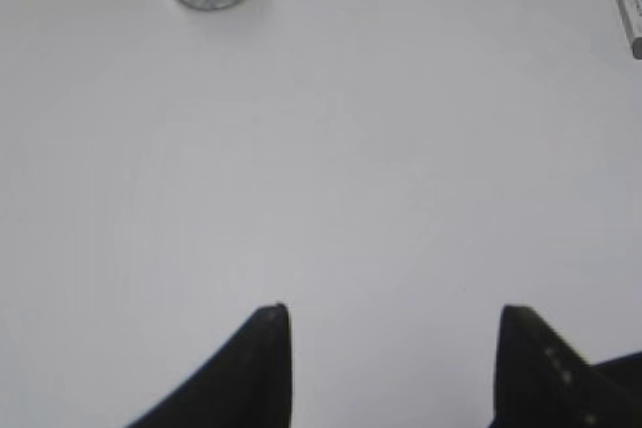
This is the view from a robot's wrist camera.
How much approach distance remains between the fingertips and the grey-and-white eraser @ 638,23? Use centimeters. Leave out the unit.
33.9

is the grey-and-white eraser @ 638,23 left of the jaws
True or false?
False.

